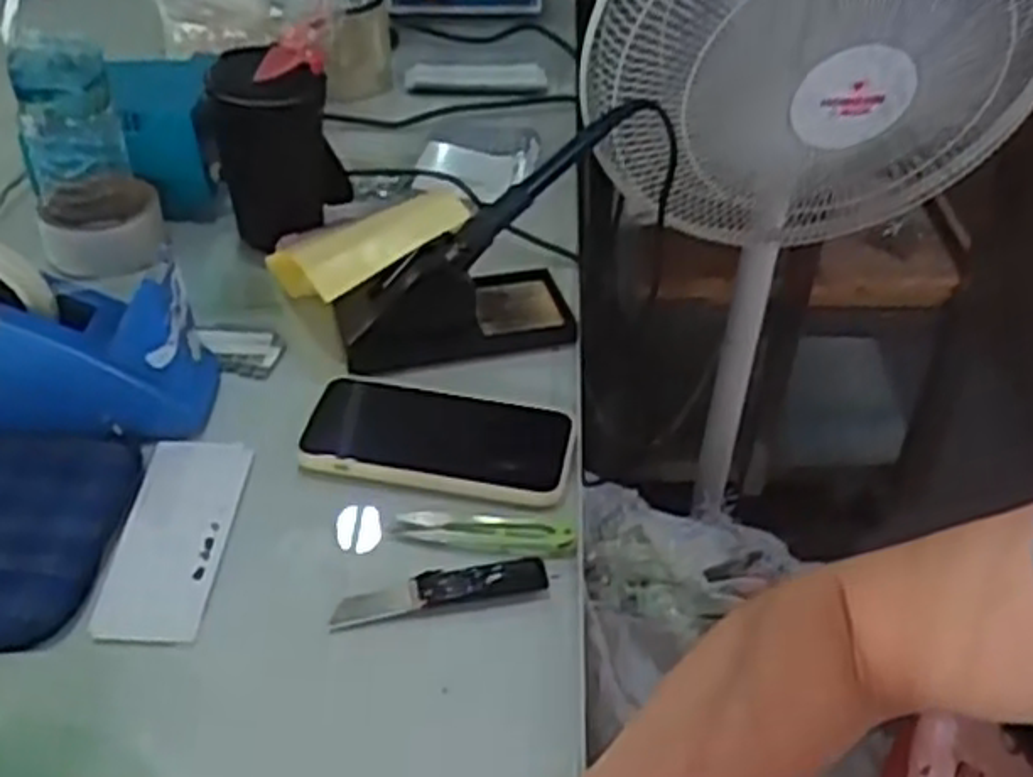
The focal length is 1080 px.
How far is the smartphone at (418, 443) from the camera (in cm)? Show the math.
Edges: (308, 420), (570, 463)
Real size across the line of sight ≈ 15.9 cm
Size in pixels = √((570 - 308)² + (463 - 420)²) = 266 px
Depth = focal length · real size / size in pixels = 1080 · 15.9 / 266 = 64.6 cm
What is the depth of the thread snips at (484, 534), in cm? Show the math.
Edges: (392, 527), (577, 540)
Real size across the line of sight ≈ 10.4 cm
Size in pixels = √((577 - 392)² + (540 - 527)²) = 185 px
Depth = focal length · real size / size in pixels = 1080 · 10.4 / 185 = 60.7 cm
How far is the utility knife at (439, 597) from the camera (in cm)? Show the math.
Edges: (334, 611), (547, 571)
Real size across the line of sight ≈ 11.5 cm
Size in pixels = √((547 - 334)² + (611 - 571)²) = 217 px
Depth = focal length · real size / size in pixels = 1080 · 11.5 / 217 = 57.2 cm
